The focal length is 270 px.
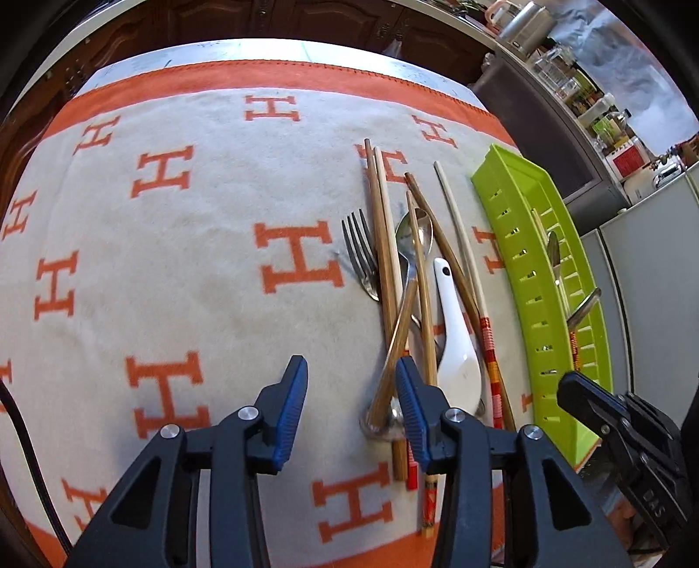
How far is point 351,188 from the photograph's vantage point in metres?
0.182

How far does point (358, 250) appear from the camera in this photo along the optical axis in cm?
16.6

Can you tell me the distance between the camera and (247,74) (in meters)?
0.195

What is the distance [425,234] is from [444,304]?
0.052m

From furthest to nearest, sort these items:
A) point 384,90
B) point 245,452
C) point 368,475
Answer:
point 384,90, point 368,475, point 245,452

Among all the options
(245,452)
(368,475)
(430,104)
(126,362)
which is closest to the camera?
(245,452)

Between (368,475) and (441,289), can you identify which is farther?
(441,289)

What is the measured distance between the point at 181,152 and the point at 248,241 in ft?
0.324

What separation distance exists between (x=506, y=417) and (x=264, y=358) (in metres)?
0.177

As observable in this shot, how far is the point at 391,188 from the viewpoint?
19.6cm

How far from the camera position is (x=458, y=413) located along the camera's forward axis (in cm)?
7.7

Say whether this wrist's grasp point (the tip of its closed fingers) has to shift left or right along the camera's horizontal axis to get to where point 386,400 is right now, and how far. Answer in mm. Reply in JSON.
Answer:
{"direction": "right", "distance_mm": 20}

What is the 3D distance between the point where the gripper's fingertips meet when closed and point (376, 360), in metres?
0.027

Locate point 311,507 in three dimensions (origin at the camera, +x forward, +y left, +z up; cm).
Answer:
(11.4, 2.0, -11.7)

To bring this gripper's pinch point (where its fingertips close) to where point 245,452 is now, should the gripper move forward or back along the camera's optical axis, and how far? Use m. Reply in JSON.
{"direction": "back", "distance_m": 0.068}

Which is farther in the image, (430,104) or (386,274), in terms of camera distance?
(430,104)

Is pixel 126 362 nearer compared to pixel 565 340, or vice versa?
pixel 126 362

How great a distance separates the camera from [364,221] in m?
0.175

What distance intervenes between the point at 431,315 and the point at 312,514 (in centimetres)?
13.8

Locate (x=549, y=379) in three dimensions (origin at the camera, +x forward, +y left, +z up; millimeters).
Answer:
(167, -165, -68)

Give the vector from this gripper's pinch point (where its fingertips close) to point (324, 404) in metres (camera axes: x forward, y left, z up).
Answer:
(0.005, 0.012, -0.023)

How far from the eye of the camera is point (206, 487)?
0.101 m

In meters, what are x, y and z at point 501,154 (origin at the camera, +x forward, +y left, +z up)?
(0.211, -0.156, 0.144)

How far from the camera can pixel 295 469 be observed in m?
0.119

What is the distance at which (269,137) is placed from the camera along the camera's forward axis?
175 millimetres

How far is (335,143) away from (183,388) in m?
0.202

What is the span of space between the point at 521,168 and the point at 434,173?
0.393ft
